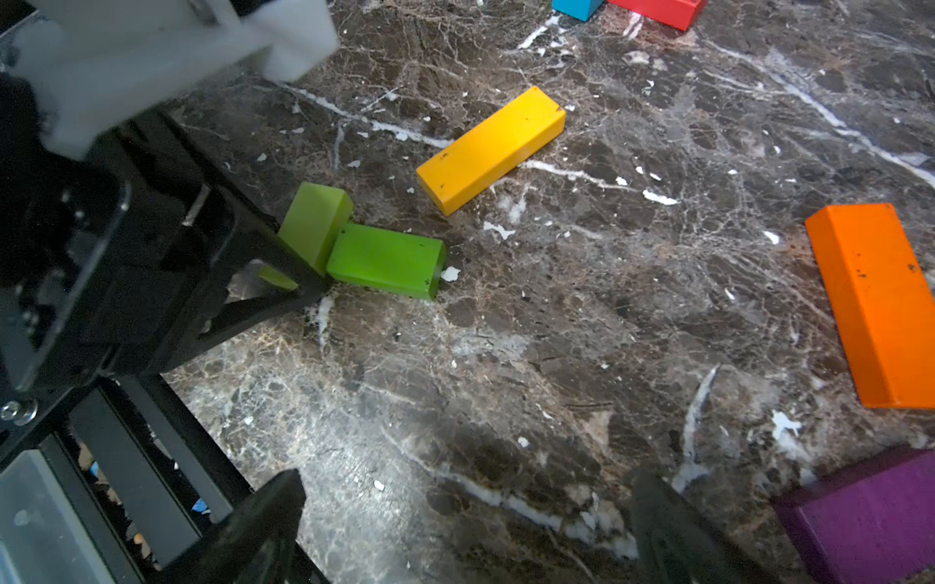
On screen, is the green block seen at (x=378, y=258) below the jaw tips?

no

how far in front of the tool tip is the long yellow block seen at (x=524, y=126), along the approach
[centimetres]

15.2 centimetres

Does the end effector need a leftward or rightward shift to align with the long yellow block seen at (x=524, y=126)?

right

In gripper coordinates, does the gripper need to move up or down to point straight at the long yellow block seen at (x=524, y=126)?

up

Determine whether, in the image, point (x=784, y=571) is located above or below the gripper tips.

below

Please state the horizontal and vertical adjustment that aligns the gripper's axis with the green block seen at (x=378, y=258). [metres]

left 0.047 metres / up 0.027 metres

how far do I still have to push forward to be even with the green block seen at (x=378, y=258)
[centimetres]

10.5 centimetres

